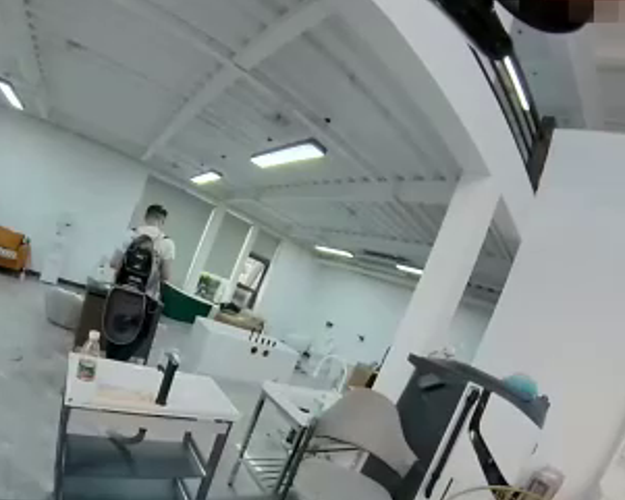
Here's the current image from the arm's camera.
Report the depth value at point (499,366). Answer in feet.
7.5 feet, roughly.
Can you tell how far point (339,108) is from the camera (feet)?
Roughly 8.8 feet from the viewpoint.
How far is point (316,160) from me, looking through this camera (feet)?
Roughly 12.6 feet.
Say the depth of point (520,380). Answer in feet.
4.1 feet from the camera.
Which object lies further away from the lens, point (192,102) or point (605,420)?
Point (192,102) is further.
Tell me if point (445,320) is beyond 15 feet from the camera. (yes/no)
no
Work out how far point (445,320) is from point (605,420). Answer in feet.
About 4.8 feet apart.
